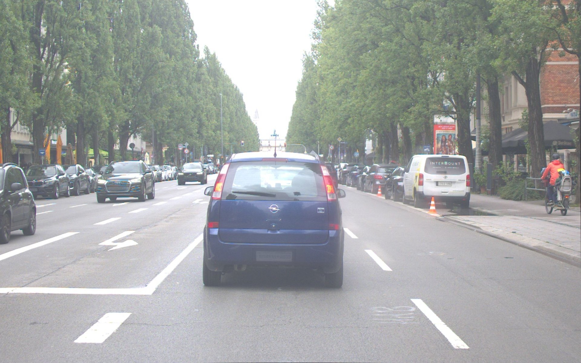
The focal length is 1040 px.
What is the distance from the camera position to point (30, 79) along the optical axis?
61737 mm

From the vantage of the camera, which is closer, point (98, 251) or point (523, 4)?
point (98, 251)

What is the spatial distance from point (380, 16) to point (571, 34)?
35769 millimetres

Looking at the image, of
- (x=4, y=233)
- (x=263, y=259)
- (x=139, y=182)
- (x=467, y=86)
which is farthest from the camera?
(x=467, y=86)

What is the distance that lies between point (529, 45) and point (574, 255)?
1714 centimetres

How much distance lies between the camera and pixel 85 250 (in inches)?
681

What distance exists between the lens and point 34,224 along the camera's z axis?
20.6 m

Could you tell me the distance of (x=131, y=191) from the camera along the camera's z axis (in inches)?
1610

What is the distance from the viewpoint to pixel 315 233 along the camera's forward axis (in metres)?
11.4

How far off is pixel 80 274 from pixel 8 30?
137ft

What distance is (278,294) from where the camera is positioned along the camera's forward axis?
38.5 feet

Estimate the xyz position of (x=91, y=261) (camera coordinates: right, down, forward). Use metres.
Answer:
(-2.94, 1.24, 15.43)

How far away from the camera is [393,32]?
67.2m

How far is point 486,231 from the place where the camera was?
935 inches

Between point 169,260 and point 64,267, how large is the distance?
1723 millimetres

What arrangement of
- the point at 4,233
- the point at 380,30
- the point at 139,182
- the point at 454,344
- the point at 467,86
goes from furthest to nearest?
the point at 380,30
the point at 467,86
the point at 139,182
the point at 4,233
the point at 454,344

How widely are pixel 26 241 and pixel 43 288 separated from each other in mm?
7929

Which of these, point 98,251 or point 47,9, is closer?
point 98,251

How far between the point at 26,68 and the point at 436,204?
119ft

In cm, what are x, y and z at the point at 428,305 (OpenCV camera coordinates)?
(152, 138, 1121)

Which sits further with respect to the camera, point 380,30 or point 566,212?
point 380,30

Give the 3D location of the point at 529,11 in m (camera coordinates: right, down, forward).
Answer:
(7.47, -5.14, 32.16)

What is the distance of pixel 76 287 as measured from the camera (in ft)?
40.9
